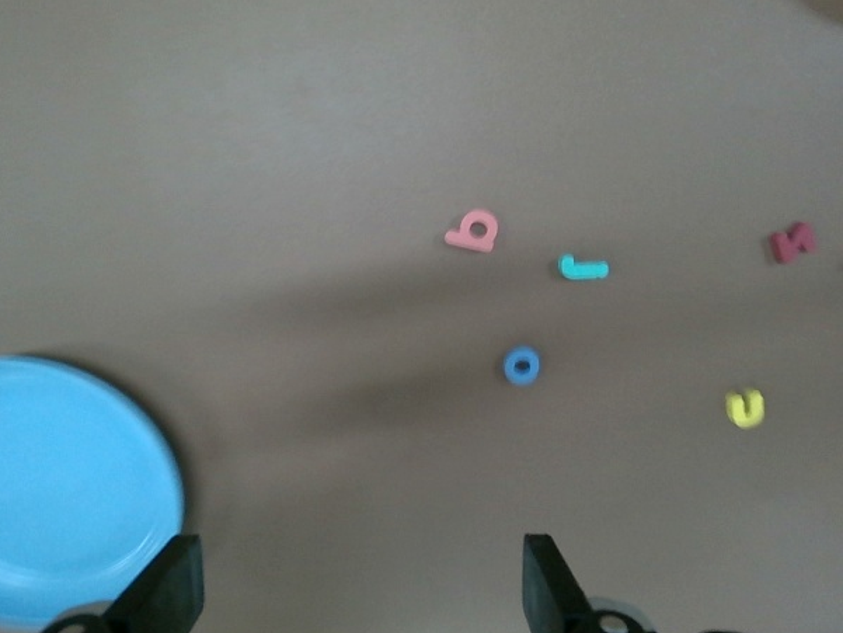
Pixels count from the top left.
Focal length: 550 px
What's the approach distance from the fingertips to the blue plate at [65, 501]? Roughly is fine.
Along the tool axis, the blue plate sits beyond the tool tip by 8 inches.
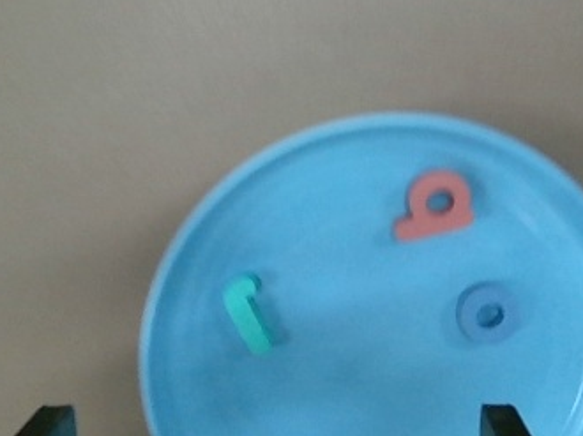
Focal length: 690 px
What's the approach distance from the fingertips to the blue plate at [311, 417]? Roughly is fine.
Along the tool axis, the blue plate sits beyond the tool tip by 5 inches.
